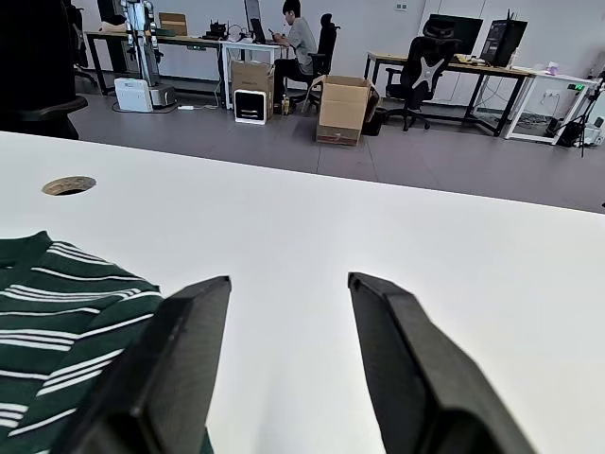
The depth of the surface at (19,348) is 15.7 cm.
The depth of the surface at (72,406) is 13.3 cm.
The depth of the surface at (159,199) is 31.9 cm.
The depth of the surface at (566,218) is 35.1 cm.
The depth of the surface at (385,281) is 8.6 cm.
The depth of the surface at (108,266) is 22.3 cm.
